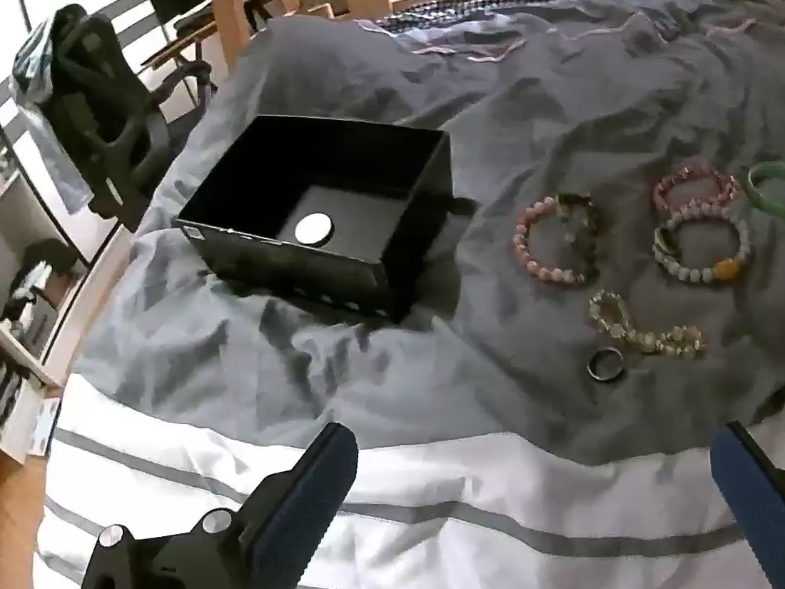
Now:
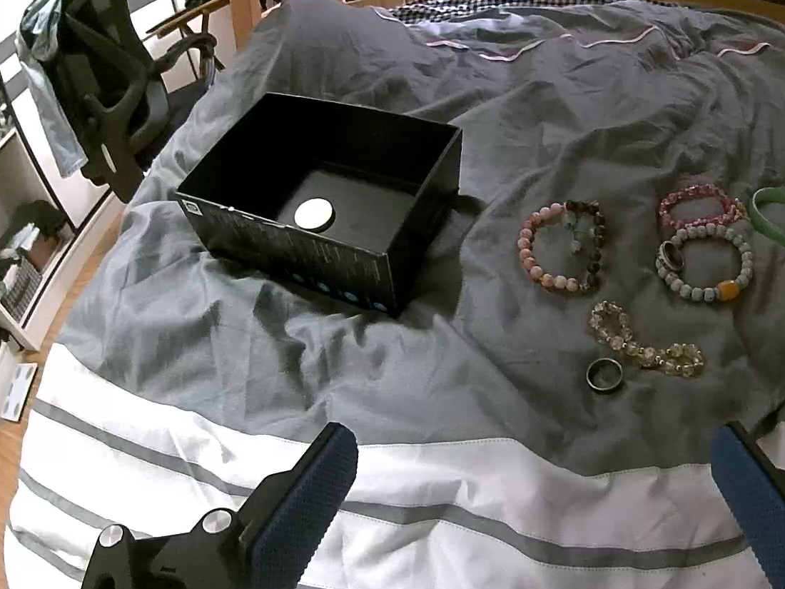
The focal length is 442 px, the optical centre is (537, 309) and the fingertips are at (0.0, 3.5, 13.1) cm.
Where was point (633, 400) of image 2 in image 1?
[635, 386]
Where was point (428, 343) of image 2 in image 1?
[428, 345]
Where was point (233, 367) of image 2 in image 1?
[243, 382]
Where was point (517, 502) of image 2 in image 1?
[520, 496]
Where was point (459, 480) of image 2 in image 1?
[464, 477]
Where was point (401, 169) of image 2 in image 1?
[392, 177]
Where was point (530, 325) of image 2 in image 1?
[529, 320]
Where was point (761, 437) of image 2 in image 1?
[768, 418]
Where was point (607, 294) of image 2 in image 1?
[605, 283]
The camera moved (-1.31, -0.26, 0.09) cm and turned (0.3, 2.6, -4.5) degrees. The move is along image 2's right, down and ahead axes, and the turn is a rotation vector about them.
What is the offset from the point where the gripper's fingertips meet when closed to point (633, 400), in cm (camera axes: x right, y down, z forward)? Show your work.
Match in image 1: (635, 386)
Lens distortion: small
With the camera's turn undone = (635, 386) rotated by (-0.3, -2.6, 4.5) degrees = (608, 394)
Parallax in x = 608 − 633 = -25 px
Pixels from centre = 608 − 537 = 71 px
Depth = (focal length × move right − pixels from centre × move ahead) ÷ parallax = (442 × (-1.31) − 71 × 0.09) ÷ (-25) = (-579.02 − 6.39) ÷ (-25) = -585.41 ÷ (-25) = 23.4 cm
Right of the camera ≈ 5.2 cm
Down from the camera ≈ 5.0 cm
Offset = (right, down, depth) − fingertips = (5.2, 5.0, 23.4) − (0.0, 3.5, 13.1) = (5.2, 1.5, 10.3) cm
Between the fingers? no
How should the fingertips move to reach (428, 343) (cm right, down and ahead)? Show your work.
Match in image 1: (428, 345)
Lens distortion: small
With the camera's turn undone = (428, 345) rotated by (-0.3, -2.6, 4.5) degrees = (404, 338)
Parallax in x = 404 − 428 = -24 px
Pixels from centre = 404 − 537 = -133 px
Depth = (focal length × move right − pixels from centre × move ahead) ÷ parallax = (442 × (-1.31) − (-133) × 0.09) ÷ (-24) = (-579.02 − (-11.97)) ÷ (-24) = -567.05 ÷ (-24) = 23.6 cm
Right of the camera ≈ -6.0 cm
Down from the camera ≈ 1.9 cm
Offset = (right, down, depth) − fingertips = (-6.0, 1.9, 23.6) − (0.0, 3.5, 13.1) = (-6.0, -1.6, 10.5) cm
Between the fingers? no
